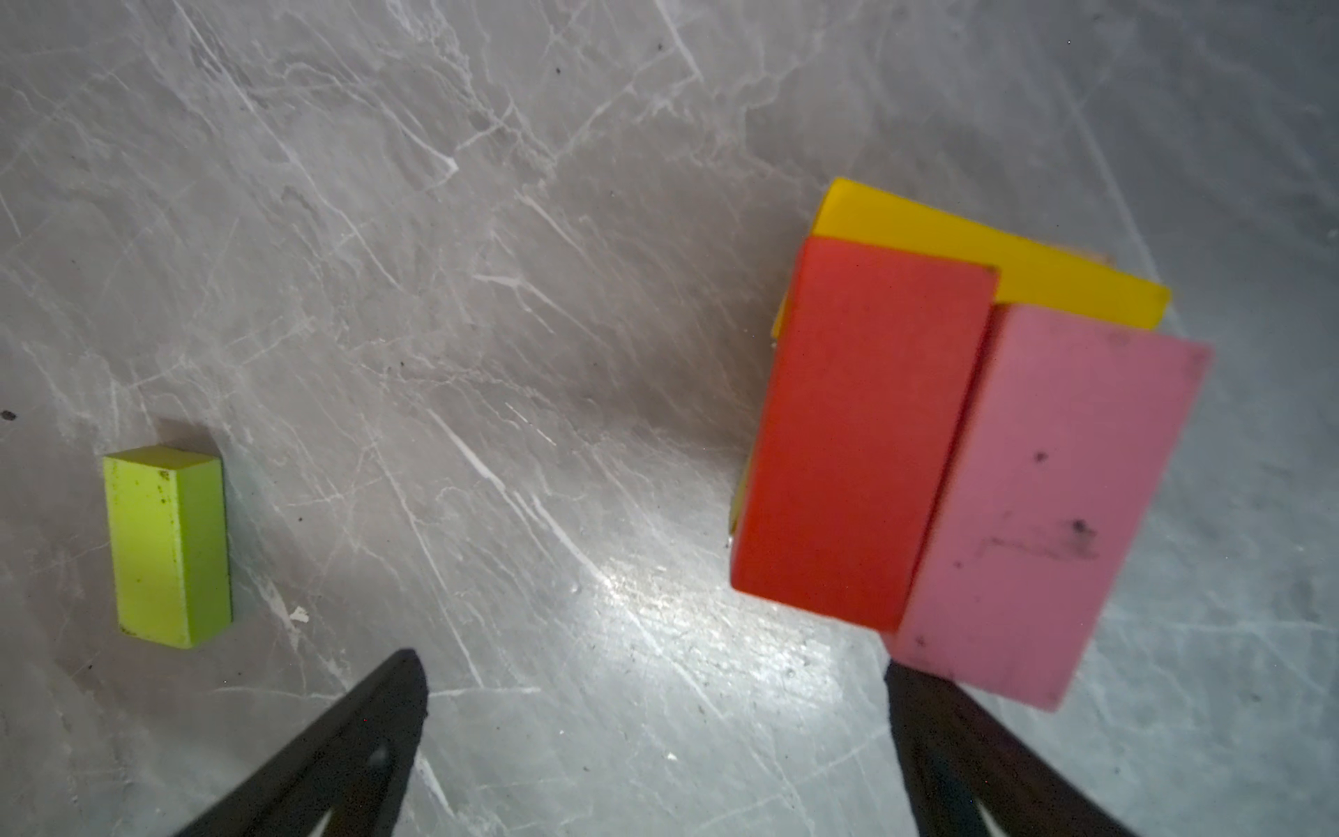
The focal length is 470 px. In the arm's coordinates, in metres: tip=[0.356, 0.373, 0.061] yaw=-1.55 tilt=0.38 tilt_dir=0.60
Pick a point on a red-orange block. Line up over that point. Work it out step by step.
Red-orange block: at (863, 493)
Going straight down, the gripper lands at: (681, 568)
Offset right in the picture ≈ 0.038 m
Offset up in the picture ≈ 0.039 m
Picture right, in the arm's axes = (cos(yaw), sin(yaw)) = (cos(-1.55), sin(-1.55)) = (0.021, -1.000)
Picture up, in the arm's axes = (-sin(yaw), cos(yaw)) = (1.000, 0.021)
Move = offset right * picture right + offset up * picture up = 0.038 * (0.021, -1.000) + 0.039 * (1.000, 0.021) = (0.040, -0.037) m
Target = tip + move = (0.356, 0.373) + (0.040, -0.037) = (0.396, 0.336) m
Length of the move = sqrt(0.040^2 + (-0.037)^2) = 0.054 m
Lined up before moving (within 0.02 m)? 0.054 >= 0.02, so no
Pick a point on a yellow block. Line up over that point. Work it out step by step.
Yellow block: at (1016, 277)
Going straight down, the gripper lands at: (681, 568)
Offset right in the picture ≈ 0.065 m
Offset up in the picture ≈ 0.074 m
Picture right, in the arm's axes = (cos(yaw), sin(yaw)) = (cos(-1.55), sin(-1.55)) = (0.021, -1.000)
Picture up, in the arm's axes = (-sin(yaw), cos(yaw)) = (1.000, 0.021)
Move = offset right * picture right + offset up * picture up = 0.065 * (0.021, -1.000) + 0.074 * (1.000, 0.021) = (0.075, -0.063) m
Target = tip + move = (0.356, 0.373) + (0.075, -0.063) = (0.431, 0.310) m
Length of the move = sqrt(0.075^2 + (-0.063)^2) = 0.098 m
Lined up before moving (within 0.02 m)? 0.098 >= 0.02, so no
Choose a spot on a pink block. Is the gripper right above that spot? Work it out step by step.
Pink block: at (1044, 500)
Going straight down, the gripper lands at: (681, 568)
Offset right in the picture ≈ 0.065 m
Offset up in the picture ≈ 0.040 m
Picture right, in the arm's axes = (cos(yaw), sin(yaw)) = (cos(-1.55), sin(-1.55)) = (0.021, -1.000)
Picture up, in the arm's axes = (-sin(yaw), cos(yaw)) = (1.000, 0.021)
Move = offset right * picture right + offset up * picture up = 0.065 * (0.021, -1.000) + 0.040 * (1.000, 0.021) = (0.041, -0.064) m
Target = tip + move = (0.356, 0.373) + (0.041, -0.064) = (0.397, 0.309) m
Length of the move = sqrt(0.041^2 + (-0.064)^2) = 0.076 m
Lined up (within 0.02 m)? 0.076 >= 0.02, so no
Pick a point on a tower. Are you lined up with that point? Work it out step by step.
Tower: at (904, 406)
Going straight down, the gripper lands at: (681, 568)
Offset right in the picture ≈ 0.043 m
Offset up in the picture ≈ 0.053 m
Picture right, in the arm's axes = (cos(yaw), sin(yaw)) = (cos(-1.55), sin(-1.55)) = (0.021, -1.000)
Picture up, in the arm's axes = (-sin(yaw), cos(yaw)) = (1.000, 0.021)
Move = offset right * picture right + offset up * picture up = 0.043 * (0.021, -1.000) + 0.053 * (1.000, 0.021) = (0.054, -0.042) m
Target = tip + move = (0.356, 0.373) + (0.054, -0.042) = (0.410, 0.331) m
Length of the move = sqrt(0.054^2 + (-0.042)^2) = 0.068 m
Lined up (within 0.02 m)? 0.068 >= 0.02, so no
